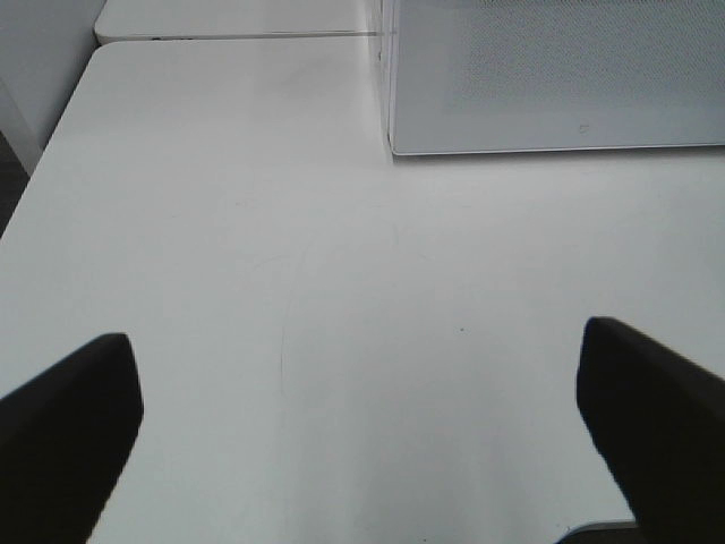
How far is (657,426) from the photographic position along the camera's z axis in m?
0.10

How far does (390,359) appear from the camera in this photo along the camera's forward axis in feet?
1.33

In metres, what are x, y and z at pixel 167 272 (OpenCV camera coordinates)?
(-0.159, 0.021, 0.462)

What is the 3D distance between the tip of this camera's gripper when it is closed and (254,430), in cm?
27.7

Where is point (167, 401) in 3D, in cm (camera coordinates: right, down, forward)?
(-13.3, 10.6, 38.7)

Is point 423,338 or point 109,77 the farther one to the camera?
point 109,77

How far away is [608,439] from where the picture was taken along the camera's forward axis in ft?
0.37

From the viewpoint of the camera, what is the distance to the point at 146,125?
1.944 ft

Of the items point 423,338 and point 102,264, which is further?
point 102,264

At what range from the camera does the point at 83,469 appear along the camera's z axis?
9.8cm

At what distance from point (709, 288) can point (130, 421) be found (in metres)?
0.46

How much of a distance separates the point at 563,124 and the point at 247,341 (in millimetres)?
342

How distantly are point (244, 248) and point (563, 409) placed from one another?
0.28 metres

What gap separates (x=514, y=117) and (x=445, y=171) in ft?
0.26

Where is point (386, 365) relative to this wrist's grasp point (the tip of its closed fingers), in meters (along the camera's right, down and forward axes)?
(0.019, 0.054, 0.283)

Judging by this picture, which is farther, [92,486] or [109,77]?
[109,77]

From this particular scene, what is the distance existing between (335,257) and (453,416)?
0.16 meters

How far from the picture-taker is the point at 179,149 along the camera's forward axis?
0.56 meters

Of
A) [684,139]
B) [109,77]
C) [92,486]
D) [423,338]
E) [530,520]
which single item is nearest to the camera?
[92,486]

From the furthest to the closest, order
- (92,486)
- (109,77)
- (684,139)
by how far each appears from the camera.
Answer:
(109,77), (684,139), (92,486)

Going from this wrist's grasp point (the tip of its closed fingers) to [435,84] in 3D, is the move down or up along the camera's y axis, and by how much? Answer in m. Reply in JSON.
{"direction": "up", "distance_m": 0.170}

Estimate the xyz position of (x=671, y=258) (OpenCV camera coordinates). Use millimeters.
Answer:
(256, 10, 465)

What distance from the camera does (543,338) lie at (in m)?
0.42

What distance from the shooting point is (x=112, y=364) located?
0.11 metres

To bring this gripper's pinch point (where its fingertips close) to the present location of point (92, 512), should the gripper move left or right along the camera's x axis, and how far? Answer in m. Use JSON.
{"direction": "left", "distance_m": 0.048}

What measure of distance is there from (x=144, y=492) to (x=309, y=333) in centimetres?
14.8

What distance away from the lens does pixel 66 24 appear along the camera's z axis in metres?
0.64
